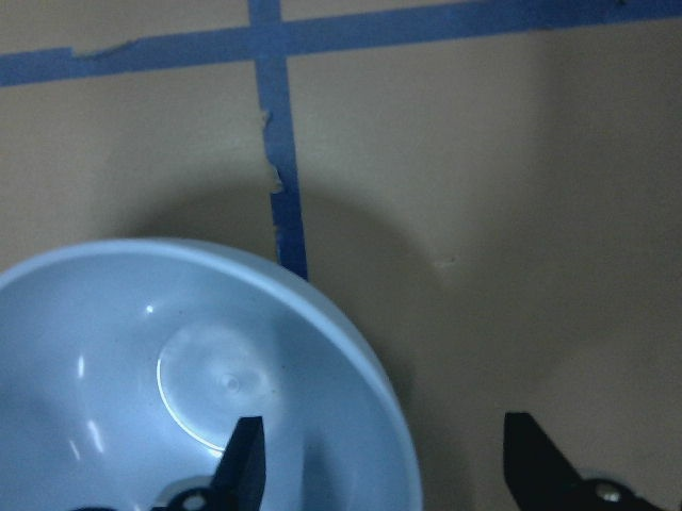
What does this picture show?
A pale-blue bowl sits on a tan surface marked with crossing strips of blue tape, with two dark gripper fingers at the bottom edge.
How far is the spot at pixel (16, 87) from where the picture was taken in inches? Digits only.
6
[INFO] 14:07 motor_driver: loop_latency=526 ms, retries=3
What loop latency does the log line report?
The log line reports a loop latency of 526 ms.
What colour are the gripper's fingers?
The fingers are black.
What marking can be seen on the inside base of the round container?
There is a circular ring with a small dot in its middle.
